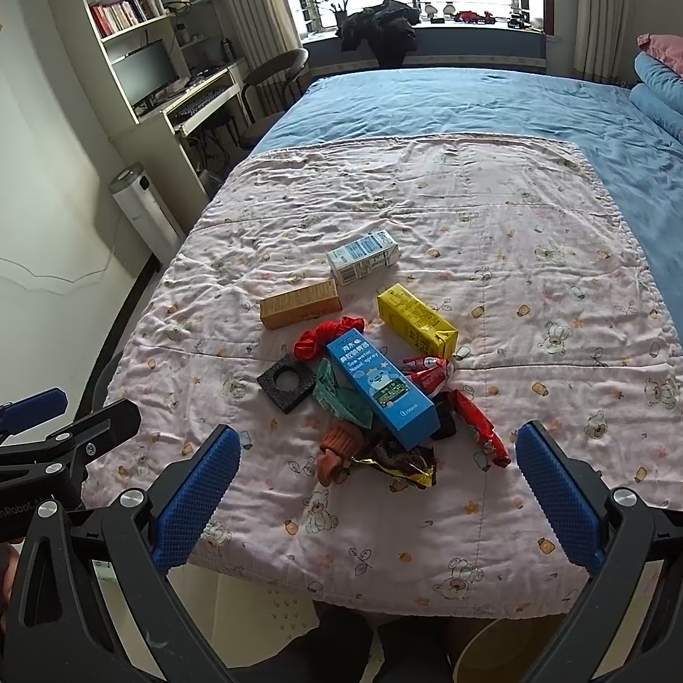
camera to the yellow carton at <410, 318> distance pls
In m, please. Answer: Somewhere near 0.452m.
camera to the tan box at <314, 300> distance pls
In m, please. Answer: Somewhere near 0.511m.
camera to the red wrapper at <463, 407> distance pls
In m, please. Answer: Somewhere near 0.386m.
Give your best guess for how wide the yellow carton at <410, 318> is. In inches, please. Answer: It measures about 2.2in.
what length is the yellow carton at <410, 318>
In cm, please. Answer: around 12.7cm
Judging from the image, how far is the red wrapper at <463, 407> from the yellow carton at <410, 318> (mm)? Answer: Roughly 136mm in a straight line.
